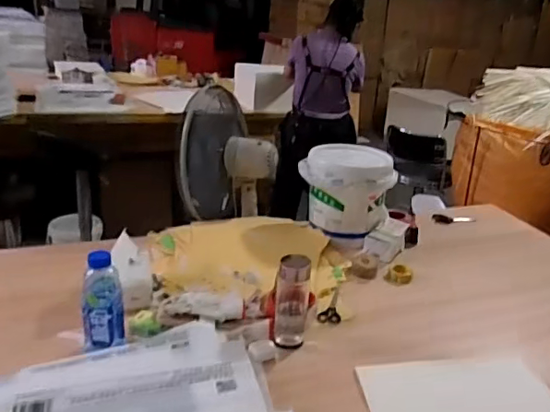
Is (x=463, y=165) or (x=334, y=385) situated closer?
(x=334, y=385)

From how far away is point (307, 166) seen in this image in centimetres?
147.2

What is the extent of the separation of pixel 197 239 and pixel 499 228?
102.1cm

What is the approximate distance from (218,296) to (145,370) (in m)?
0.248

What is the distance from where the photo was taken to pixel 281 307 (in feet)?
3.495

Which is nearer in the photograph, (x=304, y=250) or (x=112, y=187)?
(x=304, y=250)

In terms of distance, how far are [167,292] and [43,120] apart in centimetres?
173.1

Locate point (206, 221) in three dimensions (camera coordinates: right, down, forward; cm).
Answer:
(-19.5, 4.5, 157.8)

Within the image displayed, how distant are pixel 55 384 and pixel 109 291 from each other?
0.591ft

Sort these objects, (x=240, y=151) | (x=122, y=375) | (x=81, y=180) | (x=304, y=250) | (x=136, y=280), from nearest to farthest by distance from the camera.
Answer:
(x=122, y=375) → (x=136, y=280) → (x=304, y=250) → (x=240, y=151) → (x=81, y=180)

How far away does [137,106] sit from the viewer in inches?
112.02

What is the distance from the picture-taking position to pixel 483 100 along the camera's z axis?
2.526 metres

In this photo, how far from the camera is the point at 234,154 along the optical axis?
1.576m

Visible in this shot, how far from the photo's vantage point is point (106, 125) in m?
2.338

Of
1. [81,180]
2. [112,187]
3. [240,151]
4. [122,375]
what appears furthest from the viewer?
[112,187]

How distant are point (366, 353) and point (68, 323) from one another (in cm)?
59.8

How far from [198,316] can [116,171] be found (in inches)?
65.87

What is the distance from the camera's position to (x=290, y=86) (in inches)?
109.60

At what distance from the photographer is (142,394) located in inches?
34.20

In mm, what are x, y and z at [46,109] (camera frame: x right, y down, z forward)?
(-1066, -464, 2635)

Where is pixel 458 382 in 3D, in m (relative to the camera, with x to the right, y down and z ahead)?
(0.339, 0.327, 0.931)

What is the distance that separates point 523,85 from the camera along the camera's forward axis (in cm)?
235.4

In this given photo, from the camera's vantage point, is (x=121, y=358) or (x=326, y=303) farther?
(x=326, y=303)
